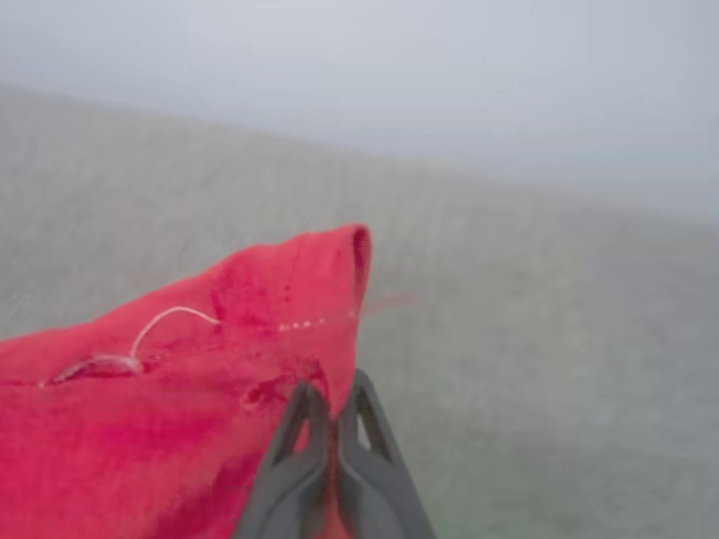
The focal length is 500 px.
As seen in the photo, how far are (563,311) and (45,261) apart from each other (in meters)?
0.231

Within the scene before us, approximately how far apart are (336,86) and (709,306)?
0.972 feet

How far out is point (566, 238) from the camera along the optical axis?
0.247 metres

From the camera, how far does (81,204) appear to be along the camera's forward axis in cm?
23.6

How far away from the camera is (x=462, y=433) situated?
19.1cm

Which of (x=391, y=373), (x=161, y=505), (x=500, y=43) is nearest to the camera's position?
(x=161, y=505)

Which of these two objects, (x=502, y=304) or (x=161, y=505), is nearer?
(x=161, y=505)

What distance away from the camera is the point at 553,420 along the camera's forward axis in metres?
0.198

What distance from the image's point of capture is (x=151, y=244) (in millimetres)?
226

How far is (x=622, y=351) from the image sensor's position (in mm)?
217

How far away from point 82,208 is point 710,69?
15.28 inches

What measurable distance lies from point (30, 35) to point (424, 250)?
0.407 m

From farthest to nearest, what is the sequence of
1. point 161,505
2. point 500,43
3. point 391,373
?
point 500,43 → point 391,373 → point 161,505

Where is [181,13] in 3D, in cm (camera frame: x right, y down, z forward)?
(-13.4, -19.3, 37.9)

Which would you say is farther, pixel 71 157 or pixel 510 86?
pixel 510 86

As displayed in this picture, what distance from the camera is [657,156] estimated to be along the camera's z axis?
16.19 inches

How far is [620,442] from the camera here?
196mm

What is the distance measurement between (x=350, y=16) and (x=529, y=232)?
0.697 feet

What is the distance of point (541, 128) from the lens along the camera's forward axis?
16.20 inches

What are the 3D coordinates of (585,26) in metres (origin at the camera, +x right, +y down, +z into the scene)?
(0.142, -0.153, 0.336)

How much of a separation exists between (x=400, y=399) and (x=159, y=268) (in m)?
0.119

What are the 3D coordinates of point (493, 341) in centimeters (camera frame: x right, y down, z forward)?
(5.6, 3.0, 21.4)

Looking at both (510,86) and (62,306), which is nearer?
(62,306)
